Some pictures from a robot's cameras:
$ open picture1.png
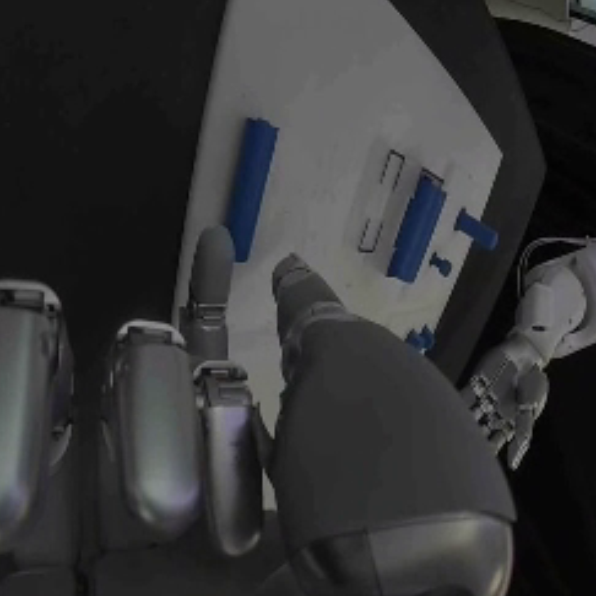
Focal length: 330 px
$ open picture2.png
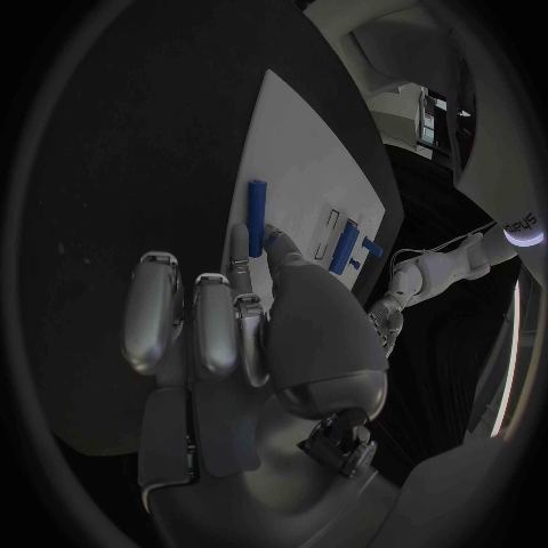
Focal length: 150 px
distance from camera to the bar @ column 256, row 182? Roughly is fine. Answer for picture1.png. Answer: Estimated at 13 cm.
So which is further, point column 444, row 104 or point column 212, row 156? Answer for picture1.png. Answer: Probably point column 444, row 104.
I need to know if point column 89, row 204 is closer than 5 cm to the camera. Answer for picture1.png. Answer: No.
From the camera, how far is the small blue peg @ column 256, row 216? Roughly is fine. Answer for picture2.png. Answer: It's roughly 12 cm from the lens.
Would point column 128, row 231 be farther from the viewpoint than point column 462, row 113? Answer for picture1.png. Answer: No.
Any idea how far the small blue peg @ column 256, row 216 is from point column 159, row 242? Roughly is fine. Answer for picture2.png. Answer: About 8 cm, straight-line.
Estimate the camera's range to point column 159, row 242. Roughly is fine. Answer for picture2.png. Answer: That's 9 cm.
